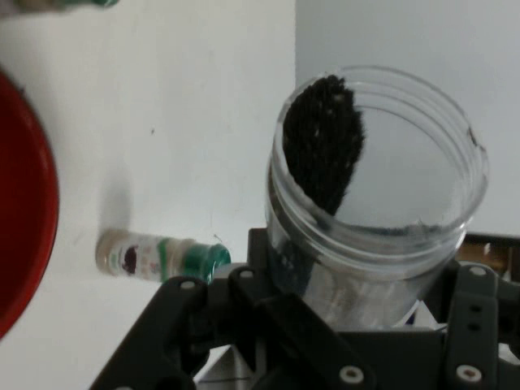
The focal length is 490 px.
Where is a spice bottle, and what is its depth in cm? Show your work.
Pixel: (158, 257)
Edge pixels: (159, 281), (165, 236)
Apparent size = √((165 − 159)² + (281 − 236)²) = 45 px
Actual size ≈ 3.5 cm
Distance = focal length × actual size ÷ apparent size = 490 × 3.5 ÷ 45 = 38.1 cm
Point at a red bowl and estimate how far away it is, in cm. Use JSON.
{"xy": [25, 220], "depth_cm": 27.3}
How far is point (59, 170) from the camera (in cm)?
35.4
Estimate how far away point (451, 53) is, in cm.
87.8
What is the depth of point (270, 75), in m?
0.675
